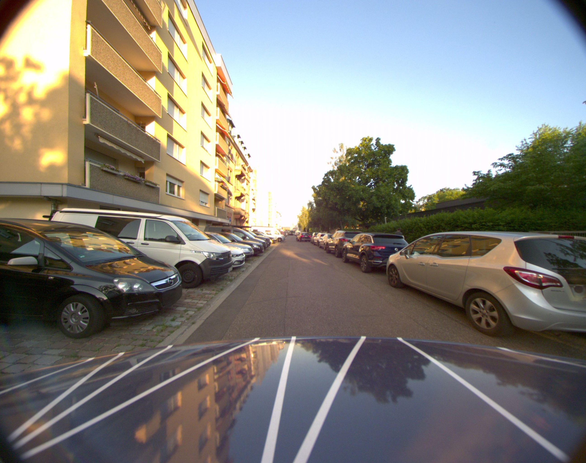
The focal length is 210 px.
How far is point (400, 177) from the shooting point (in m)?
21.4

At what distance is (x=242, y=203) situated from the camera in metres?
35.6

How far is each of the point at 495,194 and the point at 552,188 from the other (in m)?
2.05

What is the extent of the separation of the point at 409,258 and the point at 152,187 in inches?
526

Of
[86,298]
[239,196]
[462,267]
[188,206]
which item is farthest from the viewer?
[239,196]

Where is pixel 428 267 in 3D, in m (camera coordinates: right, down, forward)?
(2.82, 0.71, 4.31)

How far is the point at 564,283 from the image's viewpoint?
2490 millimetres

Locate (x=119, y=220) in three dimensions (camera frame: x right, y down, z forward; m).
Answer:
(-4.73, -0.35, 5.57)

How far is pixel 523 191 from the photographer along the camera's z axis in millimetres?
9585

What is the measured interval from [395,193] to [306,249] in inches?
492

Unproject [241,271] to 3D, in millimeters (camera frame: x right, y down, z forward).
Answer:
(-2278, 1618, 8853)

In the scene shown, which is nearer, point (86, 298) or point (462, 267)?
point (86, 298)

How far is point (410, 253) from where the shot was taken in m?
5.06

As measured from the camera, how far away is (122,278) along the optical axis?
132 inches

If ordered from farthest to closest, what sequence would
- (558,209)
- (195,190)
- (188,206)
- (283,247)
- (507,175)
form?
1. (283,247)
2. (195,190)
3. (188,206)
4. (507,175)
5. (558,209)

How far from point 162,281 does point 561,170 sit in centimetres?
1510

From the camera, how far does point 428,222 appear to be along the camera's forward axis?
1203 cm

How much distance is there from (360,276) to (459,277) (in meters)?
4.41

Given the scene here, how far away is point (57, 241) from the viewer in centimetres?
345

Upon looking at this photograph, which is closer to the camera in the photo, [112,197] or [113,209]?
[112,197]

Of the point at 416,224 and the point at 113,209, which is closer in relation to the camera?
the point at 113,209

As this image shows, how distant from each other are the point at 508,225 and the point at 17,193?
1856cm

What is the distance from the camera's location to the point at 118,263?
396 centimetres
